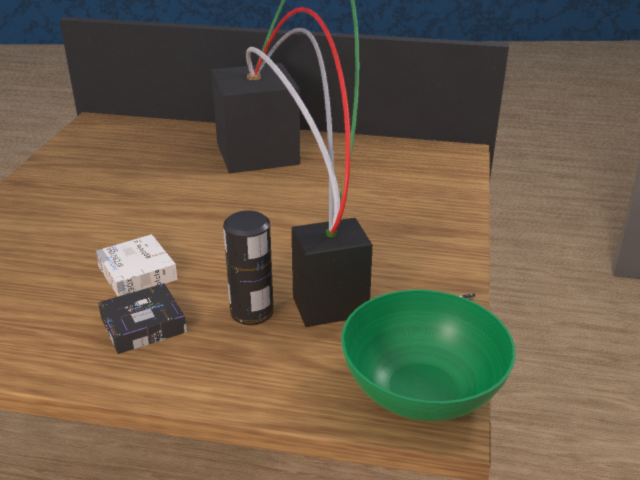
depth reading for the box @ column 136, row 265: 951 millimetres
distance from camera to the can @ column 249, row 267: 840 millimetres
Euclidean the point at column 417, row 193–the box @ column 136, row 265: 457 millimetres
